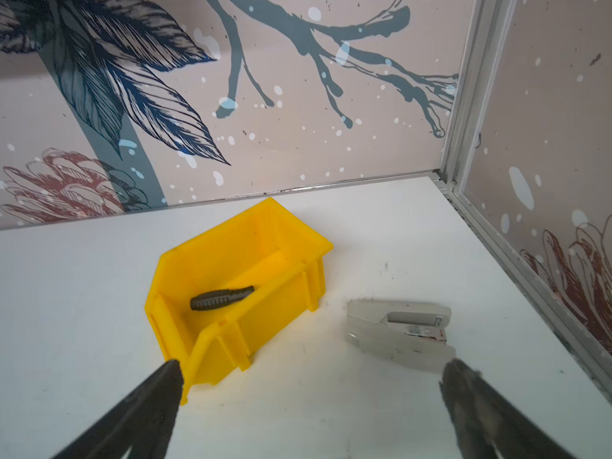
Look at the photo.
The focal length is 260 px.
In a straight line, how far is the bin at pixel (224, 348) from the fingertips? [meters] Answer in JSON.
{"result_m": 0.161}
If the hand keeps moving straight where it points, how far until the fingertips are level with the silver stapler at pixel (399, 332)? [meters] Answer in JSON.
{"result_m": 0.115}
Side offset from my fingertips to the silver stapler at pixel (399, 332)? [meters] Answer in JSON. Use signs: + is right.
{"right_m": 0.082}
